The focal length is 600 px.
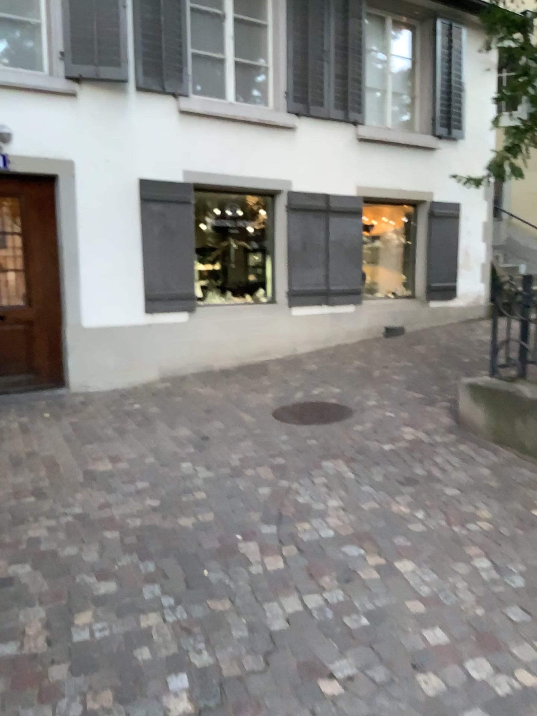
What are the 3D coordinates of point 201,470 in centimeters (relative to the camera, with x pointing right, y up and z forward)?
(-45, -82, 414)

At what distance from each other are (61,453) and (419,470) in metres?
2.63

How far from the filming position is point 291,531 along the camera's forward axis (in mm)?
3268

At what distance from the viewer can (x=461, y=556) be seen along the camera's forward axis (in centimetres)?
302

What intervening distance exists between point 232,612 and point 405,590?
2.60 feet

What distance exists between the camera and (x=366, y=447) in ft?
14.9

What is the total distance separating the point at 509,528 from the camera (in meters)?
3.31

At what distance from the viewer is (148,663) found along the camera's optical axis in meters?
2.21

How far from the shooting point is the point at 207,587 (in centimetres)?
272

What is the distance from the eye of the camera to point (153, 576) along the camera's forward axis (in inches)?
110

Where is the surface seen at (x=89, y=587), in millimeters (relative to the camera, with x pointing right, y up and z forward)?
(-798, -1065, 2705)

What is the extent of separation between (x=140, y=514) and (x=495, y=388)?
2701 millimetres

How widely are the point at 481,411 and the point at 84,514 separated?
2942 mm

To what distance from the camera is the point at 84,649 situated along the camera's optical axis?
228 cm

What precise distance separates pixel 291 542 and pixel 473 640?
1.04m

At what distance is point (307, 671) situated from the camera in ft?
7.18

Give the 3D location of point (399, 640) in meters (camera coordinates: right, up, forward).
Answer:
(0.52, -1.14, 2.37)
